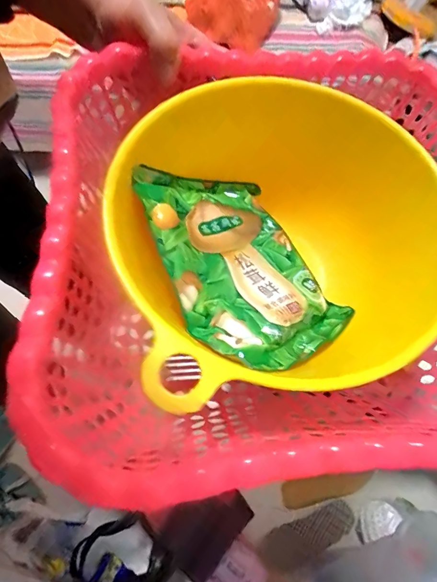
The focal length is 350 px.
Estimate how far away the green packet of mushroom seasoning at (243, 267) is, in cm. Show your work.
Edge pixels: (140, 165), (294, 365)
True size ≈ 17.7 cm
Size in the image = √((294 − 140)² + (365 − 165)²) = 252 px
Depth = focal length × true size ÷ size in the image = 350 × 17.7 ÷ 252 = 24.6 cm
